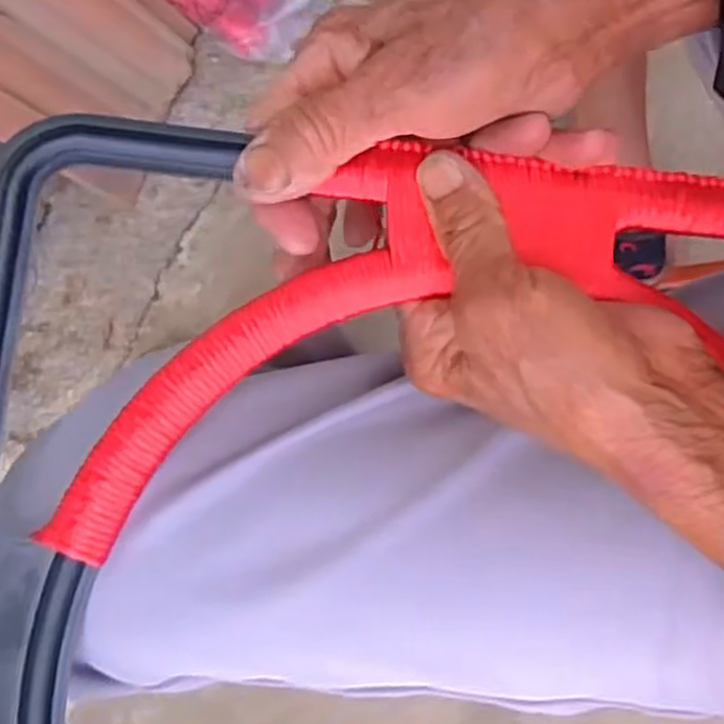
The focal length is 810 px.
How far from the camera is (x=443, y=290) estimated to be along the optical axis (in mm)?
274

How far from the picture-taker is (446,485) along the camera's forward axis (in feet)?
0.914

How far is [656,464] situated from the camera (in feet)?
0.761

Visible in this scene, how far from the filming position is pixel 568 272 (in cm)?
27.5

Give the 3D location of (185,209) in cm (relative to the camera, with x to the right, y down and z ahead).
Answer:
(-16.8, -15.8, 81.4)

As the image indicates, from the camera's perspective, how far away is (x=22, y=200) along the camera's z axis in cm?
26.0

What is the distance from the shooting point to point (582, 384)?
0.230m

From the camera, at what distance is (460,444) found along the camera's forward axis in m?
0.286

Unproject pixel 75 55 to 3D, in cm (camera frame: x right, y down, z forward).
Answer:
(-25.7, -28.6, 74.3)

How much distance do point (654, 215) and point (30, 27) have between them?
2.076ft

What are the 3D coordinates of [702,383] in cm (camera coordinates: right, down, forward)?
(10.6, 0.5, 24.5)

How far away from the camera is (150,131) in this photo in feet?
0.865

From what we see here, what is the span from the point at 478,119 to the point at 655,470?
0.119 meters

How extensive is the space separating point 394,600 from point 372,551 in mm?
16

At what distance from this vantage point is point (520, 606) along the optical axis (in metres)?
0.275
